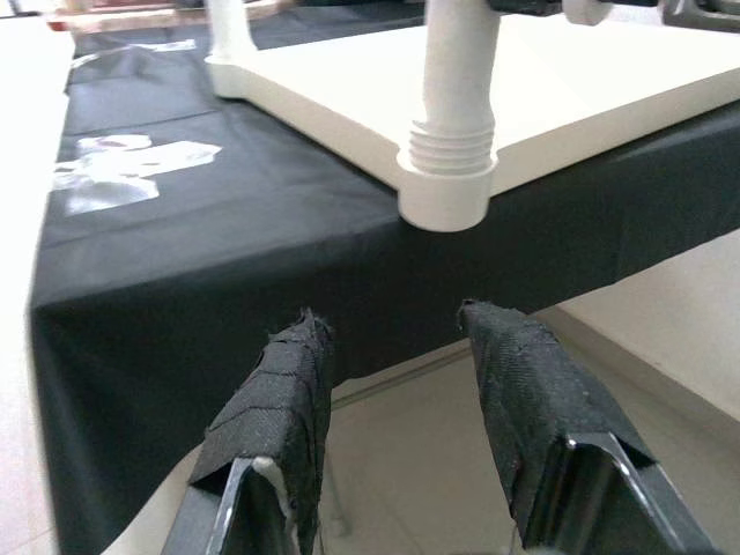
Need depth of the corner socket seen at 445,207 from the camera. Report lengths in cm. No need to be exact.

Somewhere near 29 centimetres.

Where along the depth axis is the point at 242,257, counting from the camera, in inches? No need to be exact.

About 11 inches.

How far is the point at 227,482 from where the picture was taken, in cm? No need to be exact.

Somewhere near 6 centimetres.

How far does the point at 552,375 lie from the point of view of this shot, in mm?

About 71 millimetres.

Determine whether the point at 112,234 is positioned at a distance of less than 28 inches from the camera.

yep

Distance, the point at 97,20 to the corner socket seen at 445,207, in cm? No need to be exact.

Just about 105 centimetres.

